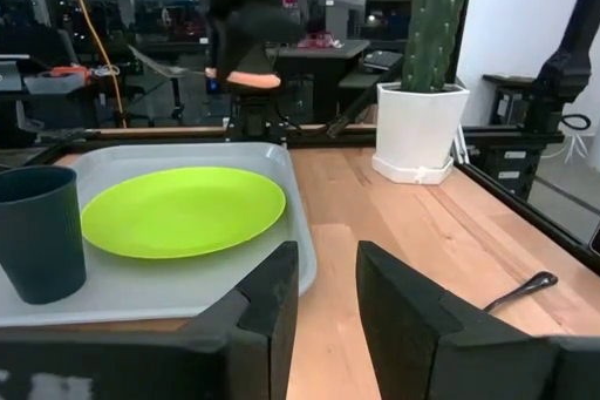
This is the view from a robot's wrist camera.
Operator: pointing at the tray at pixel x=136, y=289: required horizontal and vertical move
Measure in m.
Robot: left 0.156 m / down 0.150 m
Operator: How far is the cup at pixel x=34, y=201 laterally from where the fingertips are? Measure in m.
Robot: left 0.210 m
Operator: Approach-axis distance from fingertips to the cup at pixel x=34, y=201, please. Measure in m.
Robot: 0.174 m
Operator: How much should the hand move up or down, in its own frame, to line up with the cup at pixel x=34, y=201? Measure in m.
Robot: down 0.050 m
